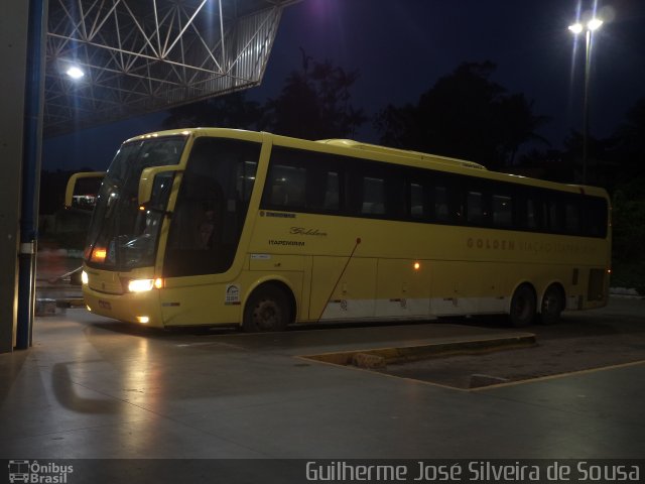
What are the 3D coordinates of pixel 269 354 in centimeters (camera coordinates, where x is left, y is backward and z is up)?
(77, -1016, -163)

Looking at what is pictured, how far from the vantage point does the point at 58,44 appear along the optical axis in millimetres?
24781

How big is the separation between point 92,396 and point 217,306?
4710 mm

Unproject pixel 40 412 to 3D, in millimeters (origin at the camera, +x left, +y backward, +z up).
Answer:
(2623, -6520, -1591)

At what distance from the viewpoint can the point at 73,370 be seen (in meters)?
8.51

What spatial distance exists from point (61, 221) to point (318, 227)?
123ft

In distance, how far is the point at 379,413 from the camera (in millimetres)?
6887

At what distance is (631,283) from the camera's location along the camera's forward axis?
105 ft

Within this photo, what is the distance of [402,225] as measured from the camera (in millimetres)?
15086

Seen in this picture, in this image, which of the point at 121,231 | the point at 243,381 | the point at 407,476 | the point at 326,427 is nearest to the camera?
the point at 407,476

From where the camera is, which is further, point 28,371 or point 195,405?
point 28,371

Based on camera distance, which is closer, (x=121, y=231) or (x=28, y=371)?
(x=28, y=371)

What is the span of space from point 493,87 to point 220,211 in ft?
141

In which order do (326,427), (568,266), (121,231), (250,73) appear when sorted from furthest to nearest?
(250,73), (568,266), (121,231), (326,427)

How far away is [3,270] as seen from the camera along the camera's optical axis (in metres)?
9.16

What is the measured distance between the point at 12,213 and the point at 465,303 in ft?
35.0

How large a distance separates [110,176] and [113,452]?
7.88 metres

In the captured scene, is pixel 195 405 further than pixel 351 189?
No

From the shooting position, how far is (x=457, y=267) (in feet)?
53.6

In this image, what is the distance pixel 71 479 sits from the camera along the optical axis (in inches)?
192

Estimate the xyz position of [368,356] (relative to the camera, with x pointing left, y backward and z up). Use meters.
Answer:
(-0.69, -10.59, -1.73)

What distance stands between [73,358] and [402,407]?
4.66 m

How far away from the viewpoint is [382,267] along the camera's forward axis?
1466 cm
